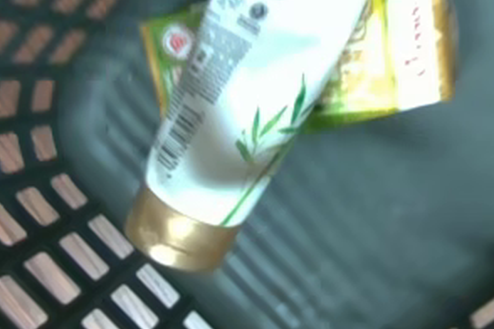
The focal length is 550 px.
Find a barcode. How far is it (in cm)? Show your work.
Location: (189, 120)
Edge pixels: (163, 167), (194, 109)
Apparent size = √((194 - 163)² + (167 - 109)²) = 66 px
Physical size ≈ 2.7 cm
Distance from the camera = focal length × physical size / apparent size = 550 × 2.7 / 66 = 22.5 cm
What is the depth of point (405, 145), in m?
0.28
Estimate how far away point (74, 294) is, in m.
0.25
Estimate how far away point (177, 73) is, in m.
0.25
